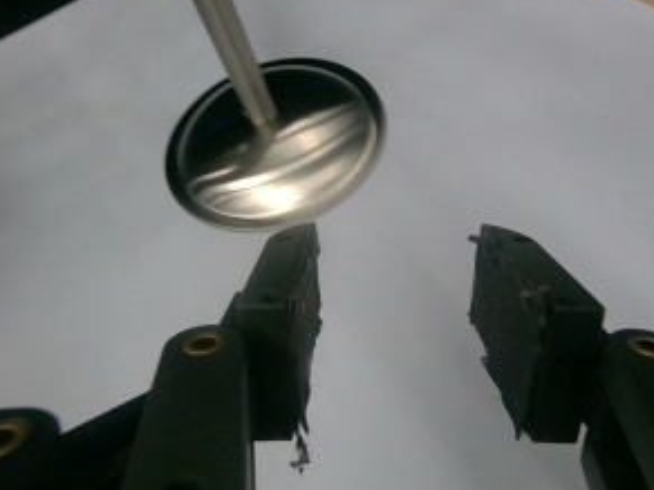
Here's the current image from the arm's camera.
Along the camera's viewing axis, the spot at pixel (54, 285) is 11.8 inches out.
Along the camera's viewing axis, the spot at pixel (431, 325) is 9.4 inches out.
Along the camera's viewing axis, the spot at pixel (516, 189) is 10.5 inches out.
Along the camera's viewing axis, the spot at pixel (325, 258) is 10.6 inches out.
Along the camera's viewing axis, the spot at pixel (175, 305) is 10.8 inches out.
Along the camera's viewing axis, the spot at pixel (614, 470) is 2.4 inches out.
